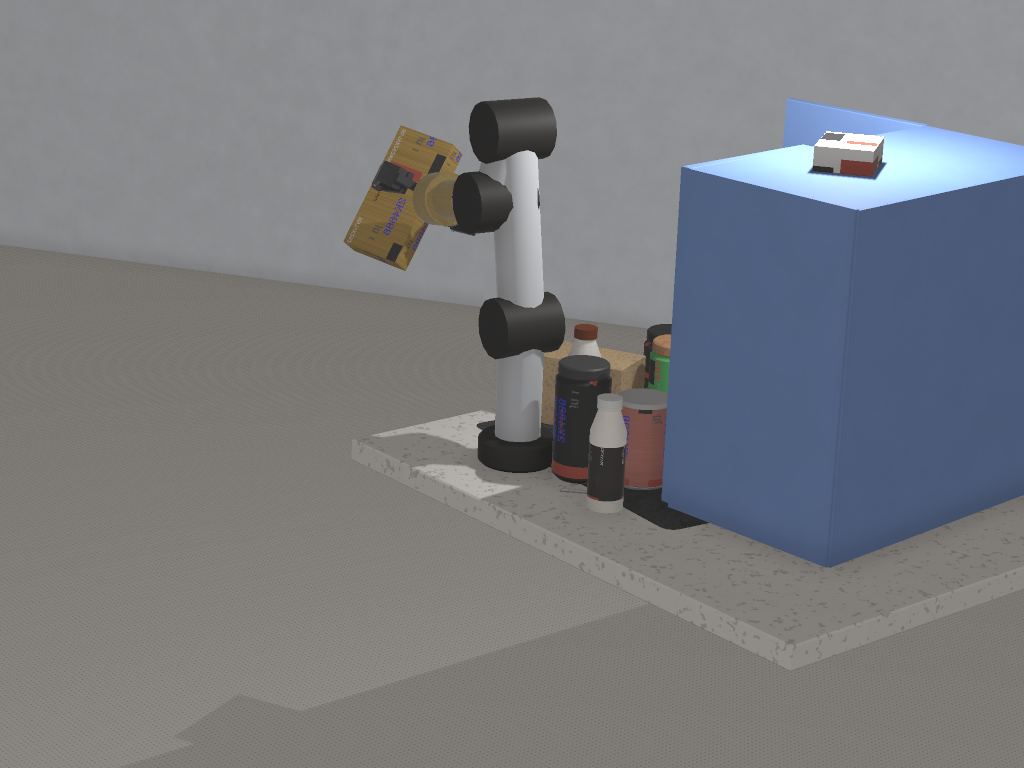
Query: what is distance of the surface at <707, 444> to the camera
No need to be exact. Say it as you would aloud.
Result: two hundred seventy centimetres
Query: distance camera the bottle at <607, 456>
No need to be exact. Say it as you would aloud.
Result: two hundred seventy-two centimetres
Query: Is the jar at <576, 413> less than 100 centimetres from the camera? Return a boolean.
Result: false
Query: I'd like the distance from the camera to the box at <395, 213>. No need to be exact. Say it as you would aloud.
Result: three hundred seven centimetres
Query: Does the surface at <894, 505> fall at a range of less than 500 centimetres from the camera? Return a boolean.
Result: true
